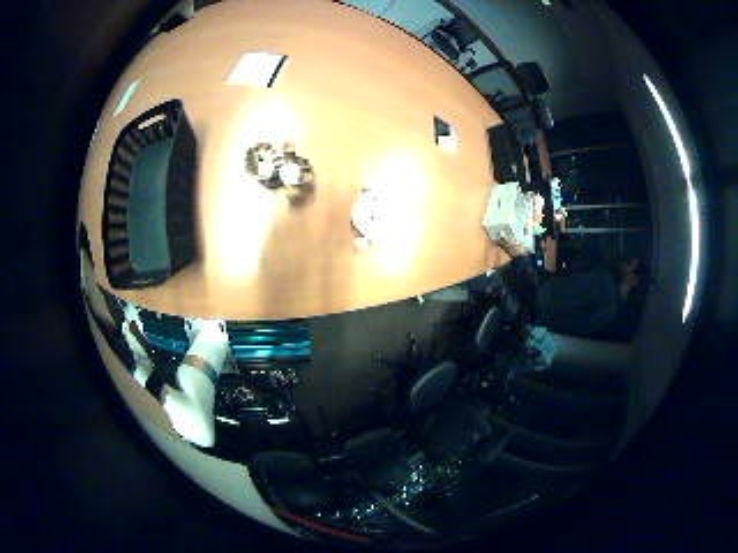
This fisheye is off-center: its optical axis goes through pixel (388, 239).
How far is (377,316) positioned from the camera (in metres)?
1.38

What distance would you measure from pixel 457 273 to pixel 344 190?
605mm

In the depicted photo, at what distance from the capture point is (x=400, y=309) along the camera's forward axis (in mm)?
1513

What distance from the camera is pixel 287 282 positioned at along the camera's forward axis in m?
0.38

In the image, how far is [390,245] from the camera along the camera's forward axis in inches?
21.57

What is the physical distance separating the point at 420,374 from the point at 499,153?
1.61 meters

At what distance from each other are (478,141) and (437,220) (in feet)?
2.17

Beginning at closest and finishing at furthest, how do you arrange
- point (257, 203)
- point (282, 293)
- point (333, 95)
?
1. point (257, 203)
2. point (282, 293)
3. point (333, 95)

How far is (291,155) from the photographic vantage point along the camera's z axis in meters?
0.32

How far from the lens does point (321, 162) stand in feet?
1.38

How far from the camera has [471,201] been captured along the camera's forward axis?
81.9cm

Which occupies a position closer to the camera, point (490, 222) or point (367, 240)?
point (367, 240)

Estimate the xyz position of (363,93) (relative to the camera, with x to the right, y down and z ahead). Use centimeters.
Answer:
(-9.0, -48.8, 47.7)

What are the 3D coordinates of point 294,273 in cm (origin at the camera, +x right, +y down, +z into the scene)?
(-23.7, 9.1, 39.0)

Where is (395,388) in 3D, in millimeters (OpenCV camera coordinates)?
(65, 1648, 1483)

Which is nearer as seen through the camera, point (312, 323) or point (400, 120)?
point (400, 120)

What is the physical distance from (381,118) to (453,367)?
67.33 inches

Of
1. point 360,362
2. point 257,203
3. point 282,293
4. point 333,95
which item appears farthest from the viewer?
point 360,362

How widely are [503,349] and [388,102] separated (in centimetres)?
233.0

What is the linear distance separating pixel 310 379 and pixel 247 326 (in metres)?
1.12

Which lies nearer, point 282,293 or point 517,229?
point 282,293

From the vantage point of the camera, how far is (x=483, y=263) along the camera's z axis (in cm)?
89.9

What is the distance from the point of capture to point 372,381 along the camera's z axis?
1.33m
